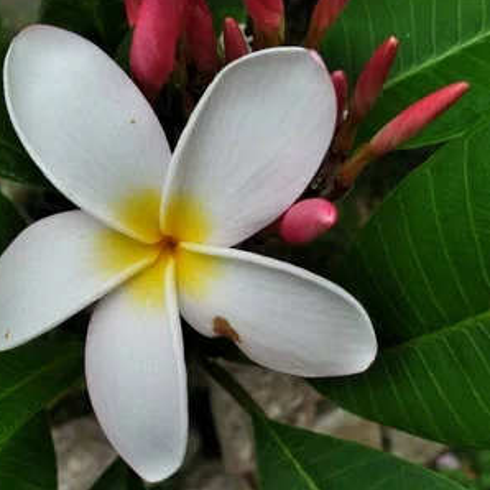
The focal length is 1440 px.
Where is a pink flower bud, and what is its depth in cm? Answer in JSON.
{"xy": [158, 28], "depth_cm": 26.3}
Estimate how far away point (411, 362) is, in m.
0.30
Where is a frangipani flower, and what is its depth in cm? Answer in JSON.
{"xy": [166, 231], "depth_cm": 27.2}
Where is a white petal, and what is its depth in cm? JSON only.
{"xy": [140, 372], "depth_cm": 26.2}
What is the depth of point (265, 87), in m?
0.25
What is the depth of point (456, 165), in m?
0.28
